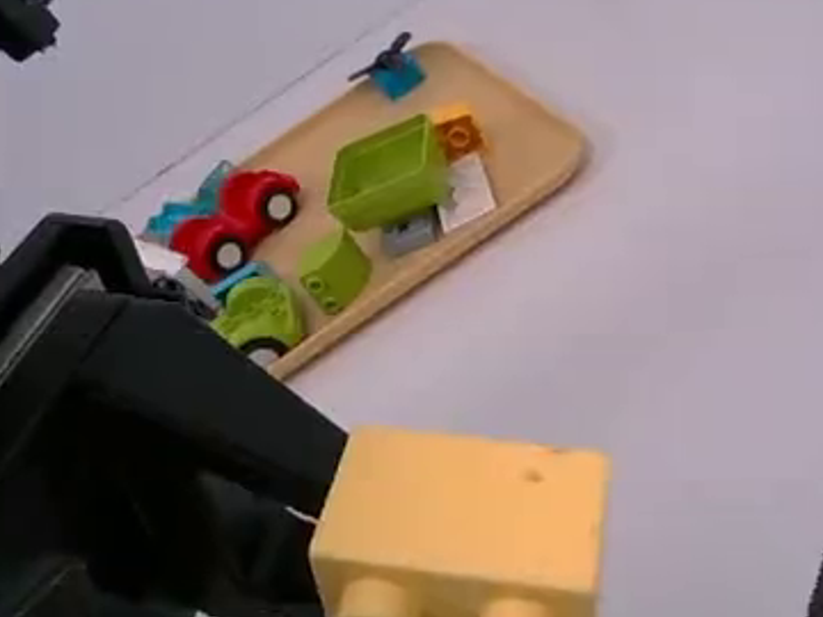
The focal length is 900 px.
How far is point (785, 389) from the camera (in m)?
0.338
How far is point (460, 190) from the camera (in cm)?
52.2
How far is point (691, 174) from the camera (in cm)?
45.6
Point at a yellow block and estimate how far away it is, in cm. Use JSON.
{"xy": [460, 522], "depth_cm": 10.3}
